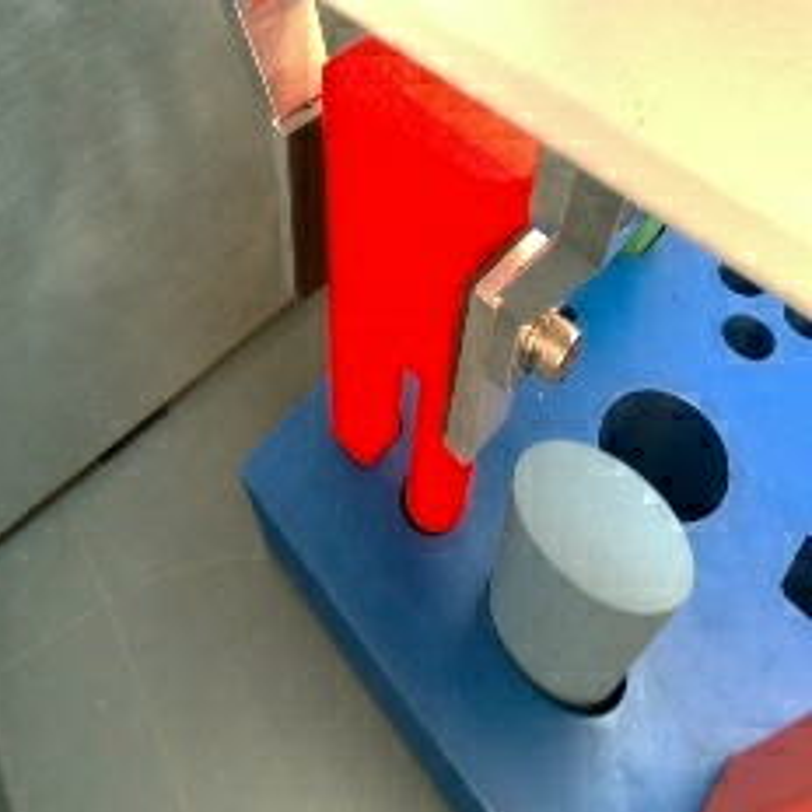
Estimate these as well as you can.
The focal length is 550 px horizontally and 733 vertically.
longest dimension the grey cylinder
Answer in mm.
Roughly 54 millimetres.
